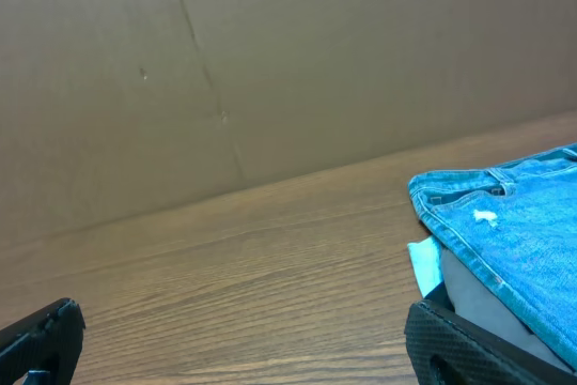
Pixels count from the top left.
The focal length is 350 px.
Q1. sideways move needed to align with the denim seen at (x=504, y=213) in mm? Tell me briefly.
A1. From here, 251 mm to the right.

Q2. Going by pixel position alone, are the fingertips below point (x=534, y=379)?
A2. No.

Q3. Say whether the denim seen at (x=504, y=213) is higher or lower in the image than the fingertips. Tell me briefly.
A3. In the image, the denim seen at (x=504, y=213) appears higher than the fingertips.

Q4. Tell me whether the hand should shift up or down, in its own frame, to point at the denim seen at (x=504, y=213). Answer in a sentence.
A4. You'd move down.

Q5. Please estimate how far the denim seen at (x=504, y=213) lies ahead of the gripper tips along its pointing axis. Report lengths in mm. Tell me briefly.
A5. 223 mm forward.

